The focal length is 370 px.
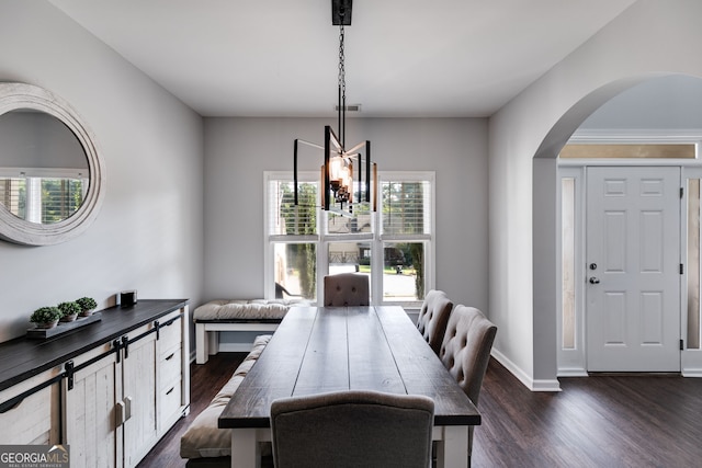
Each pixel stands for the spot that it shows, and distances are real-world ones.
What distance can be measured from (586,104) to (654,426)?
96.2 inches

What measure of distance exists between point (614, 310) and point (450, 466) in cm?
330

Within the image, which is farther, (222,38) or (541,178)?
(541,178)

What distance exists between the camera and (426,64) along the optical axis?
300 centimetres

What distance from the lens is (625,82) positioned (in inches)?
91.4

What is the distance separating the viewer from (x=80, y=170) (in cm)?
231

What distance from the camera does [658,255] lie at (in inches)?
146

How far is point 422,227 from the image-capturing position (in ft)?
14.8

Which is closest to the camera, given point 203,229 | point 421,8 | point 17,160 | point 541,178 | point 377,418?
point 377,418

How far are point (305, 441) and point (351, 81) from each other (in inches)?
119

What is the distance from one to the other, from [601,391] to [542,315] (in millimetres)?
856

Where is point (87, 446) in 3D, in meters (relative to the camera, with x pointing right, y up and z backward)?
(-1.27, -1.02, -1.75)

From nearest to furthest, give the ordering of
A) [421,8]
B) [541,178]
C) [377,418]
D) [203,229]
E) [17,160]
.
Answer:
[377,418] < [17,160] < [421,8] < [541,178] < [203,229]

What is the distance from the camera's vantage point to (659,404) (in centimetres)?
304

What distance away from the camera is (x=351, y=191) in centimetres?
222

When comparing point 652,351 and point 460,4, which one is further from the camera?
point 652,351

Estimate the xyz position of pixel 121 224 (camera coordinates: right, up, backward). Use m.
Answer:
(-1.74, 0.07, -2.77)

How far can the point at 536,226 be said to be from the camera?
3.35 metres

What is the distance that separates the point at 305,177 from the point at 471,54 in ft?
7.43

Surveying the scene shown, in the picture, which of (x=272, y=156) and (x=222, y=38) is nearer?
(x=222, y=38)

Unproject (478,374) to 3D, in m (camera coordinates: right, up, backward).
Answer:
(0.61, -0.67, -1.74)

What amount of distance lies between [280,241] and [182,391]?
6.63ft

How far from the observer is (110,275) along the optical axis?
264 cm
